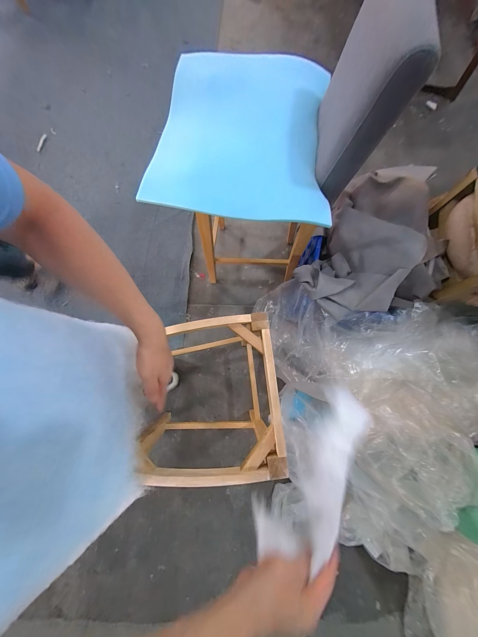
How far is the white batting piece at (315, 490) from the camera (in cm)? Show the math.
Endpoints: (335, 387), (286, 557)
Real span ≈ 30.8 cm
Span in pixels = √((335 − 286)² + (557 − 387)²) = 177 px
Focal length ≈ 220 px
Distance from the camera = focal length × real span / span in pixels = 220 × 30.8 / 177 = 38.3 cm
